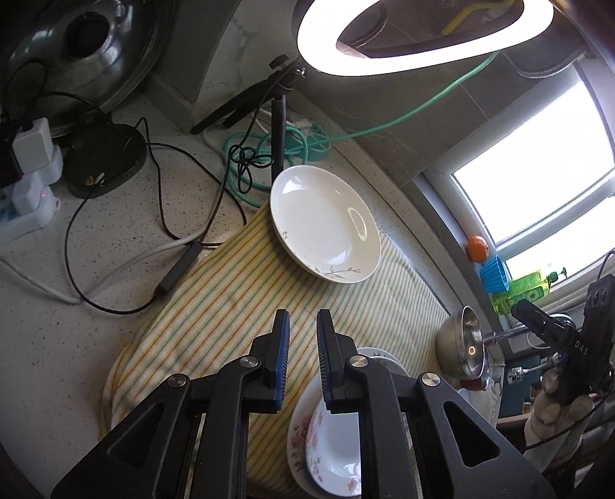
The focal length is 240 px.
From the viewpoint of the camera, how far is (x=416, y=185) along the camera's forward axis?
489 millimetres

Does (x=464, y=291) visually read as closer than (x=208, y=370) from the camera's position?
No

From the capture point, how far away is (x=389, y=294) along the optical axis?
35.4 centimetres

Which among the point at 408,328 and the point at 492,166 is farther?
the point at 492,166

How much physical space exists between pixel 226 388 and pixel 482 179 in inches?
28.72

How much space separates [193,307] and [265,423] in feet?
0.44

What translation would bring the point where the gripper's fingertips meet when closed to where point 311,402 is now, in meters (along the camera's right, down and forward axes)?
(0.008, 0.107, 0.066)

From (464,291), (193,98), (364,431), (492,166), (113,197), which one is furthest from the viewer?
(464,291)

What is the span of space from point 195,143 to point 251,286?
24.6 centimetres

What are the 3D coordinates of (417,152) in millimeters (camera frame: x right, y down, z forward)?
(250, -224, 439)

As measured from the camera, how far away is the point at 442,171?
0.53 m

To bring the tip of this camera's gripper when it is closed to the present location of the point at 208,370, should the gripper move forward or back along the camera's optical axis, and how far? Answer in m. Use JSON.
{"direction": "forward", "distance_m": 0.056}

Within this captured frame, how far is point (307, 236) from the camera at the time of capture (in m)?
0.31

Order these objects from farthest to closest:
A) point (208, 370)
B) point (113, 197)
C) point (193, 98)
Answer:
point (193, 98) > point (113, 197) > point (208, 370)

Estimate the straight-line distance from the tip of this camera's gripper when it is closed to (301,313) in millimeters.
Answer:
137

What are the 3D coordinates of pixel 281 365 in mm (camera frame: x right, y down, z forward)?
(-8, 40, 78)

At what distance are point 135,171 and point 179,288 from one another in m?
0.18

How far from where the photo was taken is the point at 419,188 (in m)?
0.49

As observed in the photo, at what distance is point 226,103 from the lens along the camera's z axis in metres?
0.26

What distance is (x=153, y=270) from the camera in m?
0.22

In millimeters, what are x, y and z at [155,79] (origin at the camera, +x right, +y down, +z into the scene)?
(-255, -303, 262)

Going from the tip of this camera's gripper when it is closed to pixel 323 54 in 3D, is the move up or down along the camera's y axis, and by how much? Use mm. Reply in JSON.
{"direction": "up", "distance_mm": 205}

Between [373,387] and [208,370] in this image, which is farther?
[208,370]

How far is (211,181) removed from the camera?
304mm

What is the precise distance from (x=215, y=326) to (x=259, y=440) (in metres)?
0.13

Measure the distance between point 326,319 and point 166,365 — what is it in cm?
15.9

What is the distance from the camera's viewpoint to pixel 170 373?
0.549 feet
